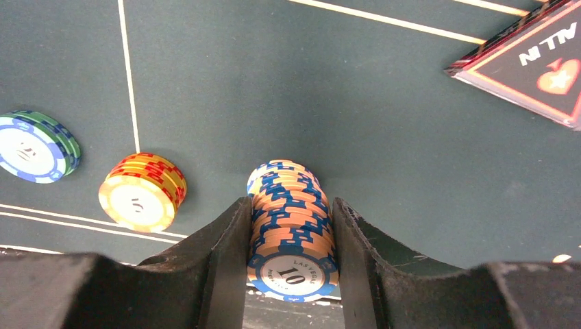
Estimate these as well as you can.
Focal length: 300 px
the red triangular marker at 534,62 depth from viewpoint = 12.0 cm.
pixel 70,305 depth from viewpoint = 3.1 cm.
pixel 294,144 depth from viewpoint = 15.6 cm.
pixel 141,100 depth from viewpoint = 14.6 cm.
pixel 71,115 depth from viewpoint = 15.2 cm.
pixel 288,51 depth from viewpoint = 13.0 cm.
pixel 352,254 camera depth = 10.1 cm.
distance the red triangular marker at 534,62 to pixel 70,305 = 16.2 cm.
